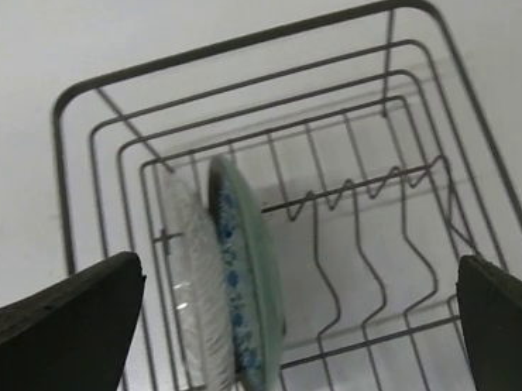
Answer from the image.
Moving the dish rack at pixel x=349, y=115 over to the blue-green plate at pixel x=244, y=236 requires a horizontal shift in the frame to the left.
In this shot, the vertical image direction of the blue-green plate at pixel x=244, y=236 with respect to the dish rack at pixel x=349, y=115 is down.
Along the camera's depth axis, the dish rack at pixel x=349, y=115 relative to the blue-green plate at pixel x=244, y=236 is farther.
